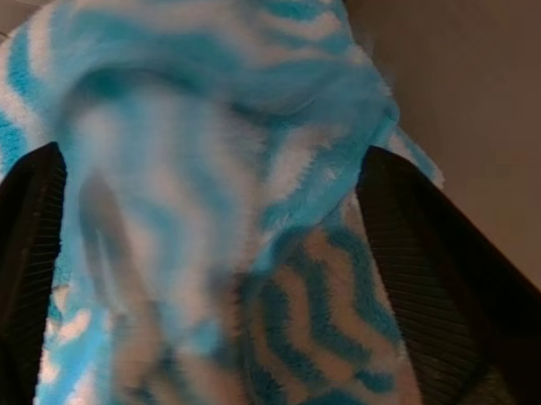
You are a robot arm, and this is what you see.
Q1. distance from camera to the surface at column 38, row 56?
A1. Approximately 14.5cm.

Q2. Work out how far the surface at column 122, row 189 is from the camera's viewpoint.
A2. Approximately 14.7cm.

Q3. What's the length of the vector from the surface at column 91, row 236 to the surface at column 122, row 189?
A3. Approximately 1.5cm.

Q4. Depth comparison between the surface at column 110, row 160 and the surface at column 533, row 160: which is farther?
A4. The surface at column 533, row 160.

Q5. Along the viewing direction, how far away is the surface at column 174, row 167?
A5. Approximately 15.0cm.

